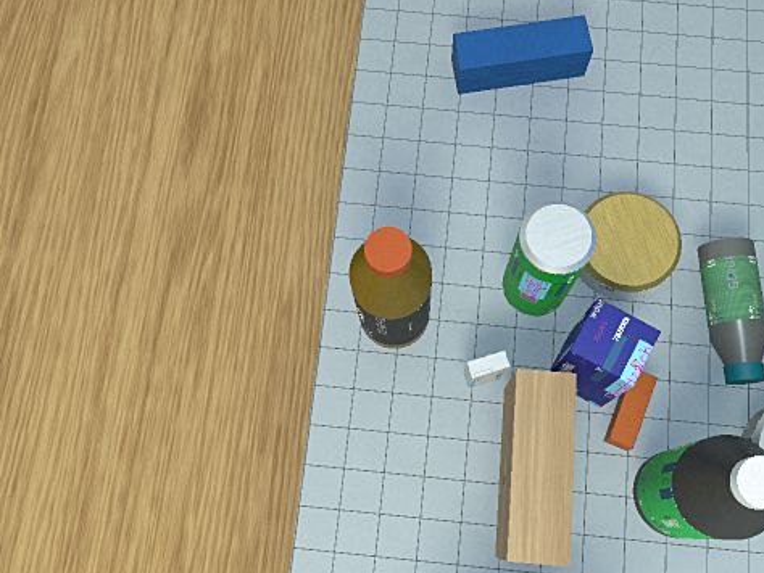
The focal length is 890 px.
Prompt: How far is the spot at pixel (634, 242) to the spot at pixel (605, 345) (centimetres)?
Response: 13.7 cm.

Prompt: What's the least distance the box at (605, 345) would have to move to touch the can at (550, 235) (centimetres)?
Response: 2.1 cm.

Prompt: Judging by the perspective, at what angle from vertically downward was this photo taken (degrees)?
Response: 15°.

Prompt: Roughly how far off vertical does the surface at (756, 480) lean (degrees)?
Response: 90°.

